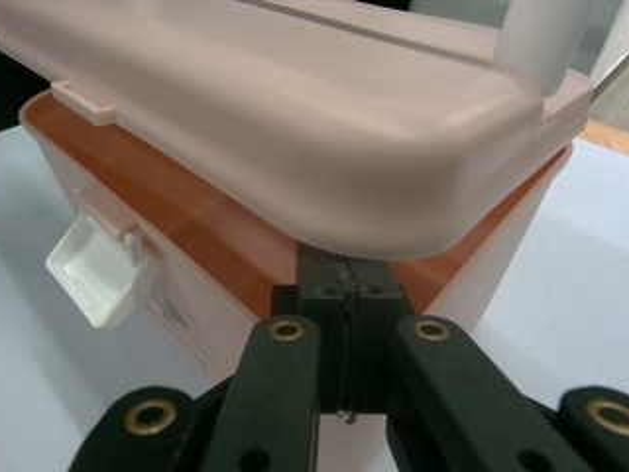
Please compare point (166, 343) and the white latch at (97, 264) and say which is nearer to the camera.
white latch at (97, 264)
Work out which of point (93, 274) and point (346, 115) is closer to the camera.
point (346, 115)
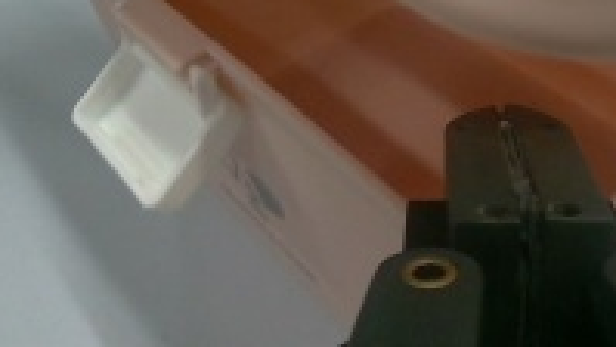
Please compare point (484, 32) and point (354, 227) and say which is nearer to the camera.
point (484, 32)
Work out which of the white latch at (153, 125) and point (289, 317) is closer to the camera.
white latch at (153, 125)
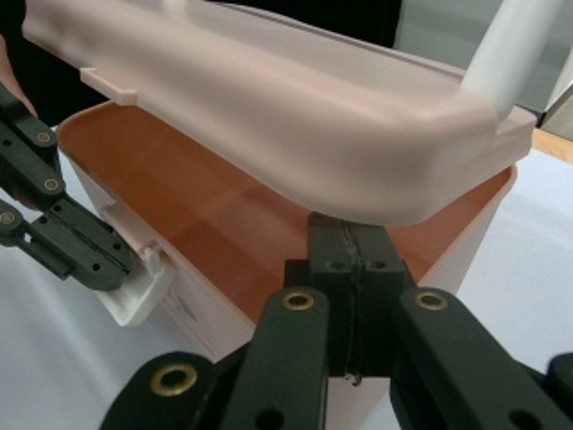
Please compare point (543, 180) and point (49, 339) and say which is nearer to the camera.
point (49, 339)
Work out which of point (452, 34) and the orange-brown inner wall at (197, 206) is closer to the camera.
orange-brown inner wall at (197, 206)
